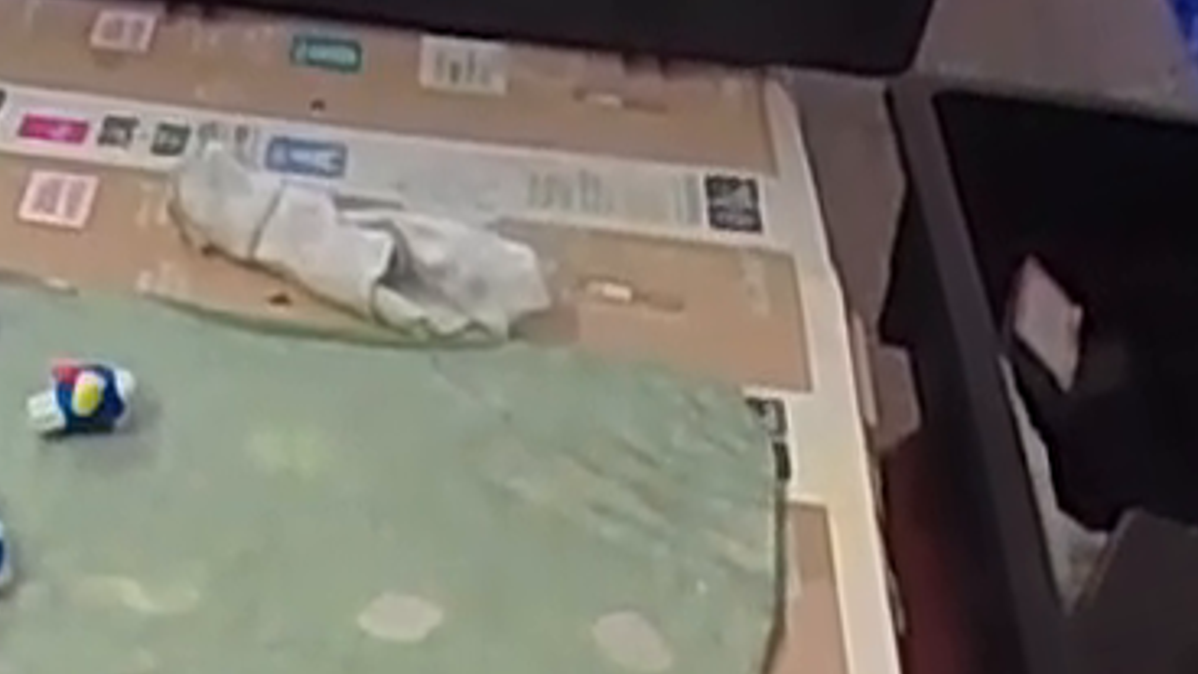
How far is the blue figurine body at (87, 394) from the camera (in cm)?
46.8
